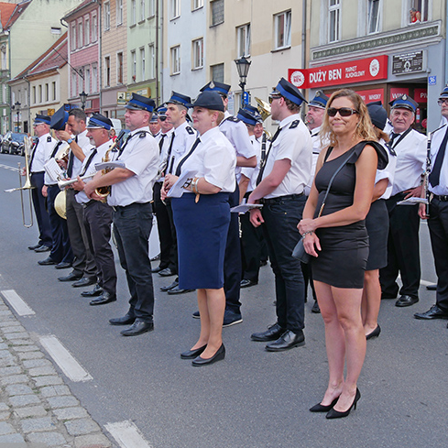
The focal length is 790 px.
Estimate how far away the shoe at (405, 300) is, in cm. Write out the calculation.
Edges: (396, 300), (418, 300)
True span across the view ≈ 20.2 cm
Span in the image = 418 - 396 = 22 px
Distance = focal length * true span / span in the image = 790 * 20.2 / 22 = 725.4 cm
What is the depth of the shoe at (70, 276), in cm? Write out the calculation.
Edges: (57, 278), (83, 273)
True span across the view ≈ 26.9 cm
Span in the image = sqrt((83 - 57)^2 + (278 - 273)^2) = 26 px
Distance = focal length * true span / span in the image = 790 * 26.9 / 26 = 817.3 cm
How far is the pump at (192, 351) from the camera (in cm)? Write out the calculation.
Edges: (180, 356), (206, 347)
True span across the view ≈ 18.5 cm
Span in the image = sqrt((206 - 180)^2 + (356 - 347)^2) = 28 px
Distance = focal length * true span / span in the image = 790 * 18.5 / 28 = 522.0 cm
